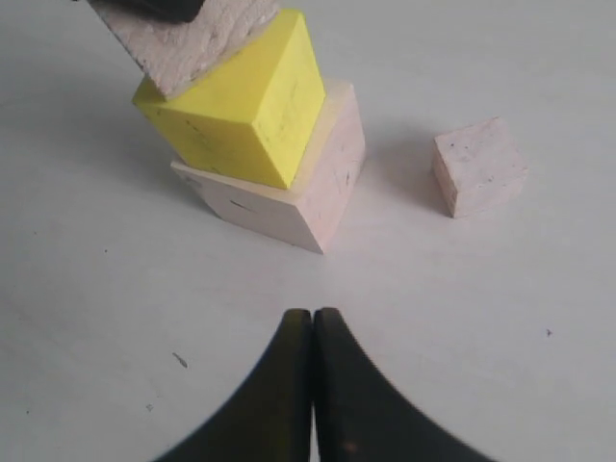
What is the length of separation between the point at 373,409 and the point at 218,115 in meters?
0.144

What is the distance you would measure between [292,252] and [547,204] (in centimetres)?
15.9

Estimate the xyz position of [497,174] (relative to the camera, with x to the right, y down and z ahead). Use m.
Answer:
(0.104, -0.021, 0.261)

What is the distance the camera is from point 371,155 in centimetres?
32.9

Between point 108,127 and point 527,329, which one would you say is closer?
point 527,329

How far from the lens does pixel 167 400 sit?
29.3cm

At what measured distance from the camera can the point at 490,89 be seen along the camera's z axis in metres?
0.330

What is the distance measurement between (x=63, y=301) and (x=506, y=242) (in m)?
0.300

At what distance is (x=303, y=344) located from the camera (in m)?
0.096

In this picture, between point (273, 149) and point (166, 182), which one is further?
point (166, 182)

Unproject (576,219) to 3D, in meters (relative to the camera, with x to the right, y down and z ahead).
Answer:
(0.158, 0.004, 0.281)

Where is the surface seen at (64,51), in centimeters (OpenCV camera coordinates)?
(-22.7, -15.1, 44.8)

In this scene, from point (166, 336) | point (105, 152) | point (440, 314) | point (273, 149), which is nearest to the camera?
point (273, 149)

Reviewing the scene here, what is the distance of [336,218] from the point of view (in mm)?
304

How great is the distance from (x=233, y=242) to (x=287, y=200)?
0.099 m

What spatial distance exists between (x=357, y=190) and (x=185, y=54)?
16.6 centimetres

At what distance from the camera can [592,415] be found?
0.240 m

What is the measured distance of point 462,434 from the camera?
9.83 inches

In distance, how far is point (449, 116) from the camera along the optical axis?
32.8 centimetres

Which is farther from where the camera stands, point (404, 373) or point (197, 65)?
point (404, 373)

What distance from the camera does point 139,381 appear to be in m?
0.302

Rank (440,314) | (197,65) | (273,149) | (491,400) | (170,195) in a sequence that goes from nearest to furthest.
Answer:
1. (197,65)
2. (273,149)
3. (491,400)
4. (440,314)
5. (170,195)
